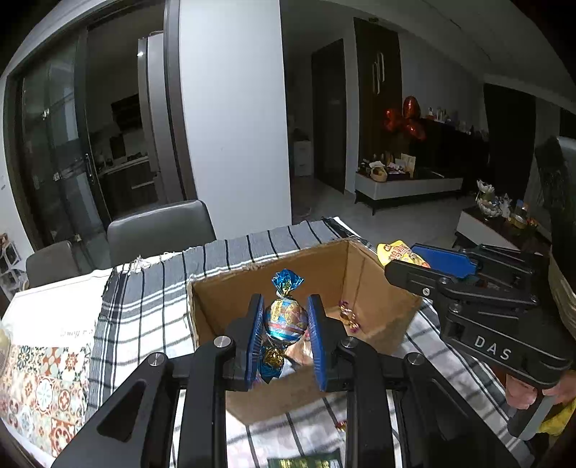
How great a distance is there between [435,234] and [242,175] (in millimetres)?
1922

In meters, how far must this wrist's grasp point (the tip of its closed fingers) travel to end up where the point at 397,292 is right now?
0.180

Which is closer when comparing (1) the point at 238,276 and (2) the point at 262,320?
(2) the point at 262,320

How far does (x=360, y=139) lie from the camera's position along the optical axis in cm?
218.1

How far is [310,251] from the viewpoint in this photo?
0.978 ft

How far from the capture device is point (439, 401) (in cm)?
4.4

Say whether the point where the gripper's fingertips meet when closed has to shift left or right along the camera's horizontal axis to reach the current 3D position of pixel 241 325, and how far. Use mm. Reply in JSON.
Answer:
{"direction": "left", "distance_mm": 20}

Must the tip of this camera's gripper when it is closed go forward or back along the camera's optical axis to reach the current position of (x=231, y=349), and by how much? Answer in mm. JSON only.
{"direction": "back", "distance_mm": 55}

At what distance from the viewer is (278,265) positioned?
0.285 metres

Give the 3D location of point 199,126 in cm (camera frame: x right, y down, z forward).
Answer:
(-48.1, -66.5, 104.5)

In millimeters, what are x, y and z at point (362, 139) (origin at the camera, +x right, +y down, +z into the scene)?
(859, -1185, 2172)

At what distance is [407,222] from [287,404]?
2.350 meters

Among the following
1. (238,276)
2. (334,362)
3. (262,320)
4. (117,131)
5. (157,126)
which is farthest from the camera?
(117,131)

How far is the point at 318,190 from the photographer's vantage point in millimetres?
2950

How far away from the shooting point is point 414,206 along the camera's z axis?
8.086 feet

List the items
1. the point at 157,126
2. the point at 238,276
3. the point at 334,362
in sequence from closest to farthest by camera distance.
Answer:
1. the point at 334,362
2. the point at 238,276
3. the point at 157,126

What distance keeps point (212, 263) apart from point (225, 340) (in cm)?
48.0

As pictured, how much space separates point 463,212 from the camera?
1451mm

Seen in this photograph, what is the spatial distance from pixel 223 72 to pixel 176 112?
0.343 m

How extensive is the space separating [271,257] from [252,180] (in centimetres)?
90.5

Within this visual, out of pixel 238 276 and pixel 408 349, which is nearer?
pixel 238 276

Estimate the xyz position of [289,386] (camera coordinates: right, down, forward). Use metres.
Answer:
(0.004, 0.125, 0.168)

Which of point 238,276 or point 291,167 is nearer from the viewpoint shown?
point 238,276

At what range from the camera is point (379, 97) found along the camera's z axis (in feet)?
6.254

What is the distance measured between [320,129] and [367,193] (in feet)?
4.554

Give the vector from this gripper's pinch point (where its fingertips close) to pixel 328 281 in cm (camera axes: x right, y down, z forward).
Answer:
(6.7, 2.2, 21.1)

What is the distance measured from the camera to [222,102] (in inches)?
39.81
